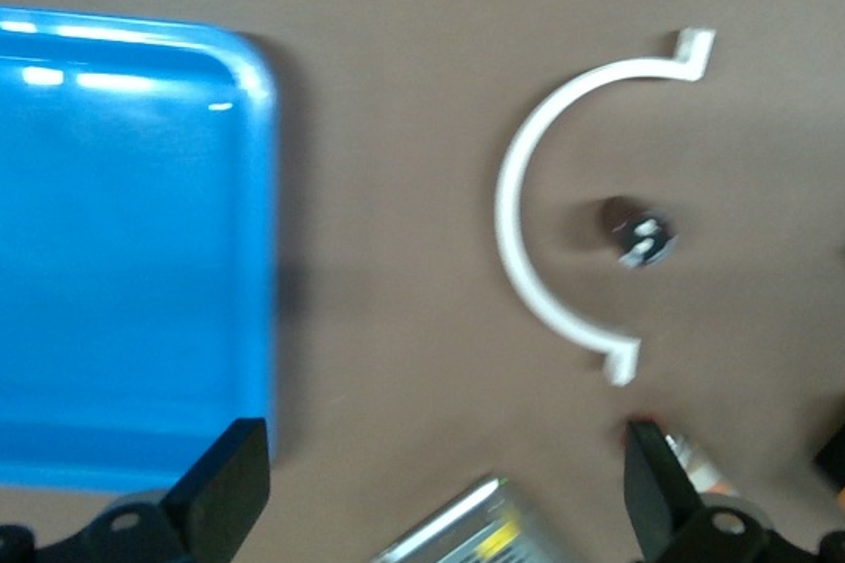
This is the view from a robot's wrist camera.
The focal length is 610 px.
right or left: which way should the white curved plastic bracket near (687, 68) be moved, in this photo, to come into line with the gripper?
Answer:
left
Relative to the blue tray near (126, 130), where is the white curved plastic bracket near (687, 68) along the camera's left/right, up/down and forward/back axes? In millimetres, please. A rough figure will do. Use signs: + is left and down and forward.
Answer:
(-302, -28, -25)
